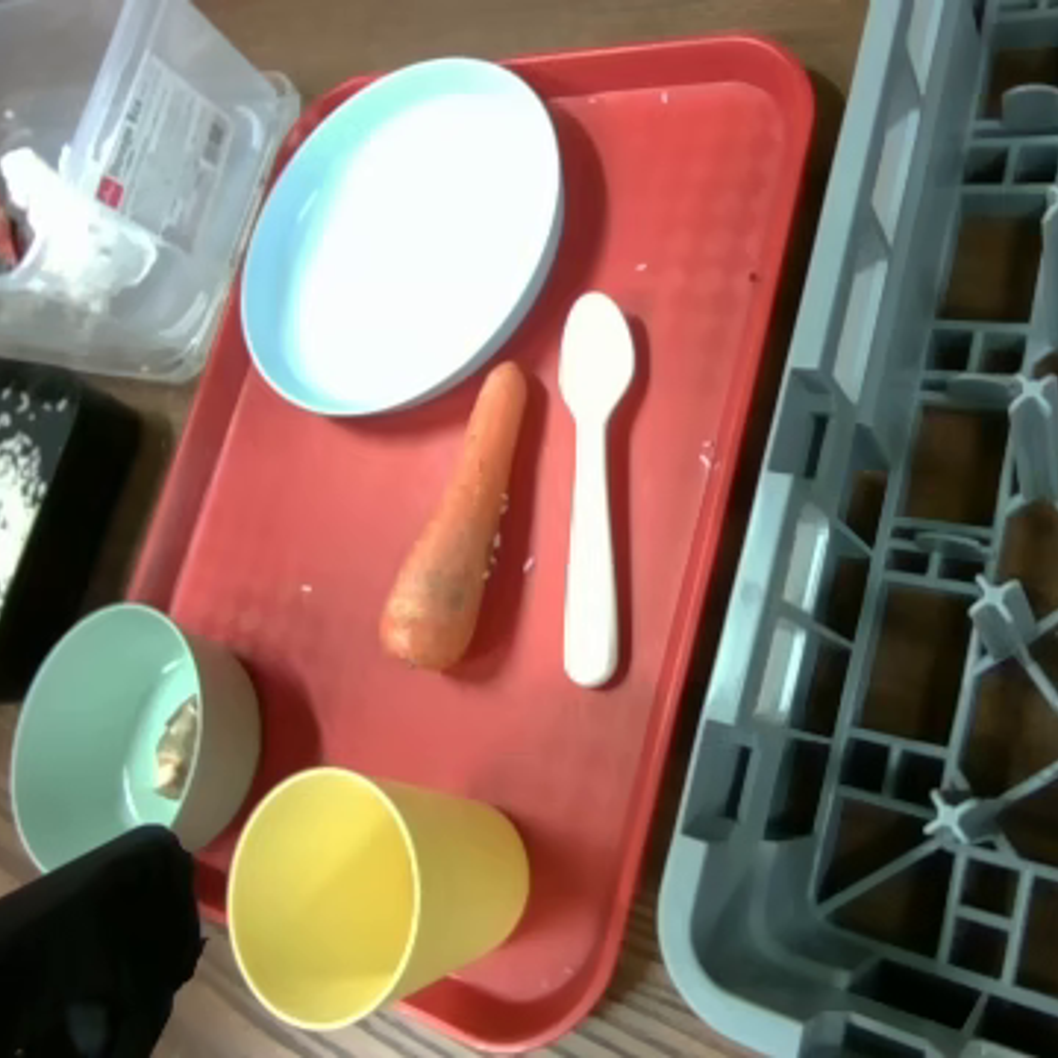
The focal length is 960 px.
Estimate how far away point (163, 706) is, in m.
0.442
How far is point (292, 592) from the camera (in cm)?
44.3
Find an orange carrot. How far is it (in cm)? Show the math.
Position in the image: (427, 627)
Edge pixels: (414, 664), (513, 365)
Size in the image = √((513 - 414)² + (664 - 365)²) = 315 px
Actual size ≈ 13.0 cm
Distance = focal length × actual size / size in the image = 960 × 13.0 / 315 = 39.6 cm
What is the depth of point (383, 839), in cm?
34.1
